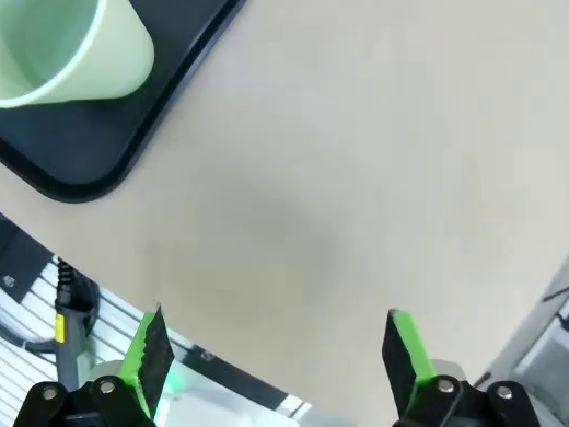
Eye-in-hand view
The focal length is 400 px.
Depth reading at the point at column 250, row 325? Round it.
0.34 metres.
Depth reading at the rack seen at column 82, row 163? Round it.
0.29 metres.
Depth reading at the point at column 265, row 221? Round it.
0.32 metres.
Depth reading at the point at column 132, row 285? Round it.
0.32 metres.
